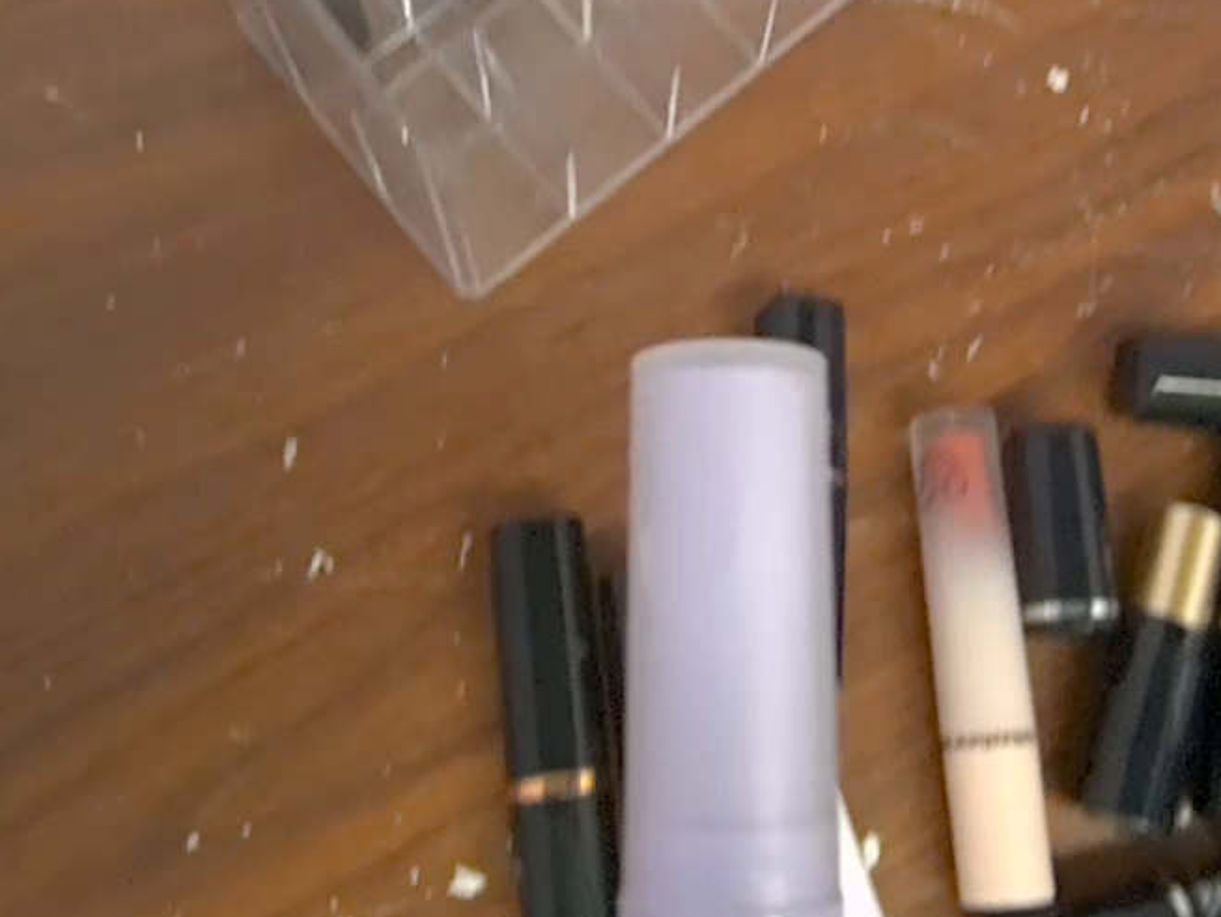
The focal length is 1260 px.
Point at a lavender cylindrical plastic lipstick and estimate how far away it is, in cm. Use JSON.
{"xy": [734, 622], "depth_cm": 8.4}
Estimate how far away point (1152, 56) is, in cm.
32.0
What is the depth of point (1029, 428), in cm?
26.8
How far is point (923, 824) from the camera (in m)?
0.258
